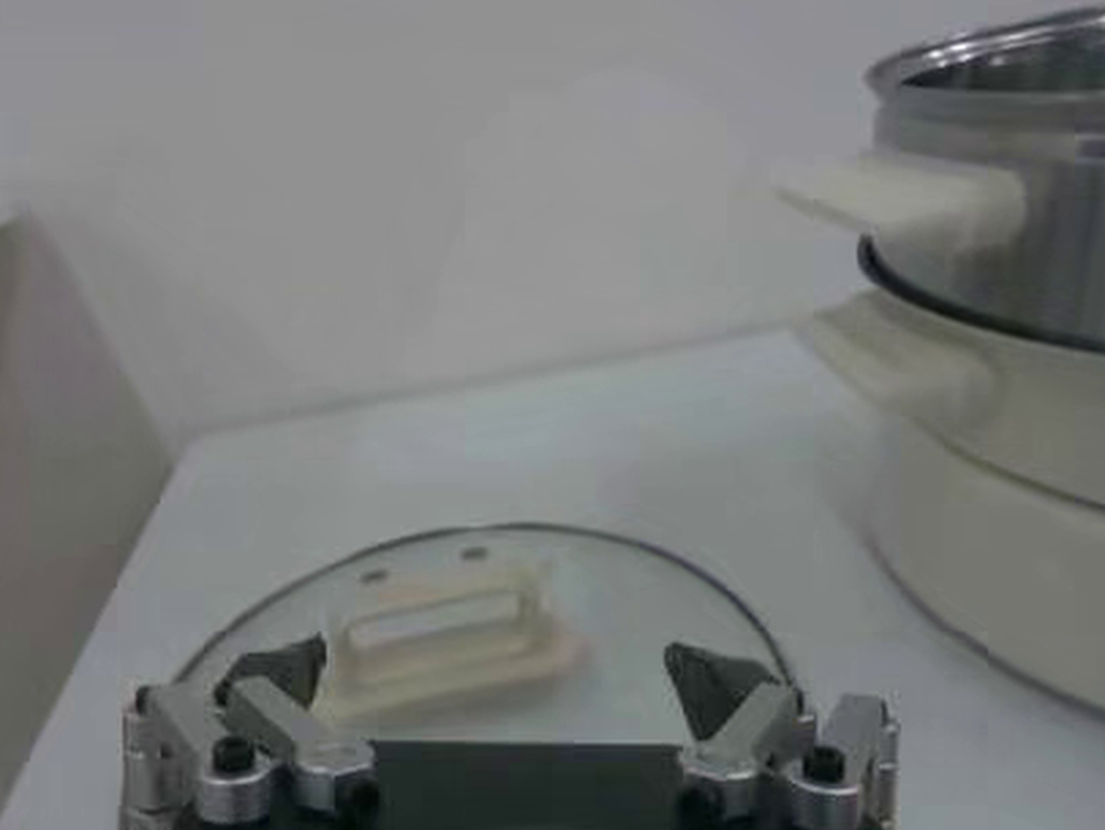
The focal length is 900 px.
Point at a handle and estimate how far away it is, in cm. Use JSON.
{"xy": [915, 374], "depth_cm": 31.2}
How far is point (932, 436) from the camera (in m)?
0.351
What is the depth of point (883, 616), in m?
0.394
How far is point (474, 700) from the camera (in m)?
0.386
